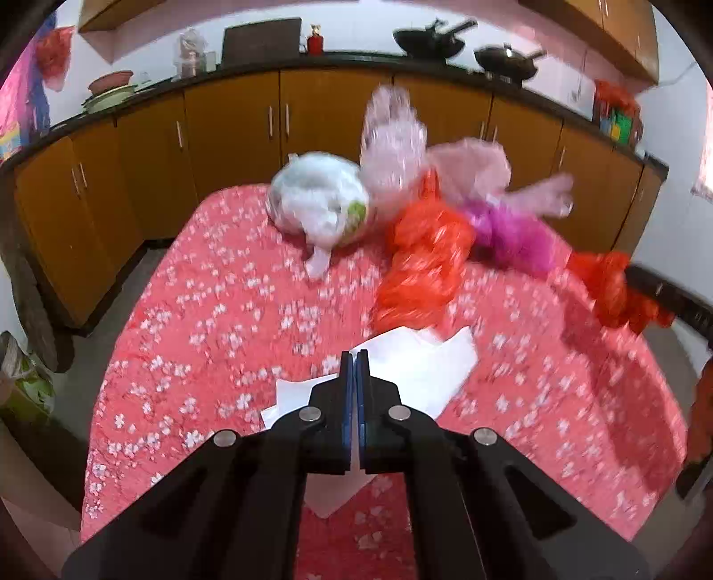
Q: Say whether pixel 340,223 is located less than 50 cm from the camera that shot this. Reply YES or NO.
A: YES
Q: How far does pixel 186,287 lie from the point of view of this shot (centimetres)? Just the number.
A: 22.2
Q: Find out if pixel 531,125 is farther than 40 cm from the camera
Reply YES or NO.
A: YES
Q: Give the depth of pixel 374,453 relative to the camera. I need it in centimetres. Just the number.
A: 6.5
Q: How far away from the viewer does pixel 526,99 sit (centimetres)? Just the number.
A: 71.8
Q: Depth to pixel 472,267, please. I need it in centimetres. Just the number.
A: 26.7
